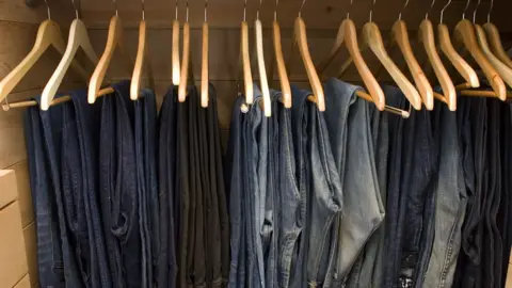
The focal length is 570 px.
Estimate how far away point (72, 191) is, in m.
1.064
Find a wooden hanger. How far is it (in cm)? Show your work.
Position in the image: (261, 65)
Edge pixels: (259, 1), (268, 116)
Span in pixels = √((268 − 259)² + (116 − 1)²) = 115 px
Real span ≈ 20.0 cm
Depth = focal length × real span / span in pixels = 570 × 20.0 / 115 = 99.1 cm
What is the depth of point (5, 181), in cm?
101.0
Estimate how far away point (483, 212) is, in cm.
107.9
